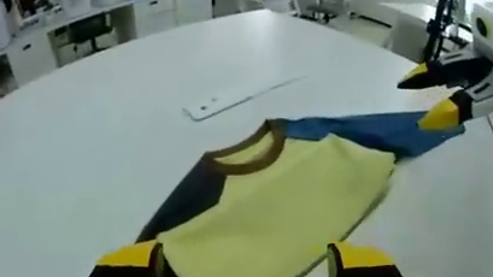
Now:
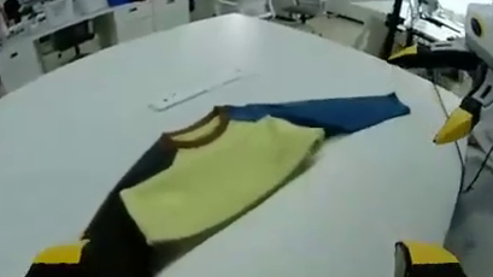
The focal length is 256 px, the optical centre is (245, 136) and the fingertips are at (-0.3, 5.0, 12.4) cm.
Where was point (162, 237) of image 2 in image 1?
out of view
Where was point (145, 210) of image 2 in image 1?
[194, 265]
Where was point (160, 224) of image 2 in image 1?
out of view
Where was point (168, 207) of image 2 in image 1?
[223, 259]
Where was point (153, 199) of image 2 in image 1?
[203, 247]
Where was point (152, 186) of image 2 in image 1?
[198, 229]
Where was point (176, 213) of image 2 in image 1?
[234, 267]
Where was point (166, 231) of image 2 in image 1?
out of view
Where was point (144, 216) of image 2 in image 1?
[194, 275]
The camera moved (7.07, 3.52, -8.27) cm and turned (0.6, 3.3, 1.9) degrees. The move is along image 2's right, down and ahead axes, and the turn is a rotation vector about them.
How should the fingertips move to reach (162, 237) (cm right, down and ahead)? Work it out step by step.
Same point in image 1: out of view, so can't triangulate
Depth by eye ≈ 26.0 cm
Right of the camera ≈ -9.3 cm
Down from the camera ≈ 11.4 cm
Offset = (right, down, depth) − fingertips = (-9.3, 11.4, 26.0) − (-0.3, 5.0, 12.4) = (-9.0, 6.4, 13.6) cm
Between the fingers? no
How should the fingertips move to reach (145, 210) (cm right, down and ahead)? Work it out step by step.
Same point in image 1: (194, 265)
Lens distortion: too large to triangulate
Depth by eye ≈ 30.4 cm
Right of the camera ≈ -13.0 cm
Down from the camera ≈ 9.6 cm
Offset = (right, down, depth) − fingertips = (-13.0, 9.6, 30.4) − (-0.3, 5.0, 12.4) = (-12.7, 4.6, 18.0) cm
Between the fingers? no
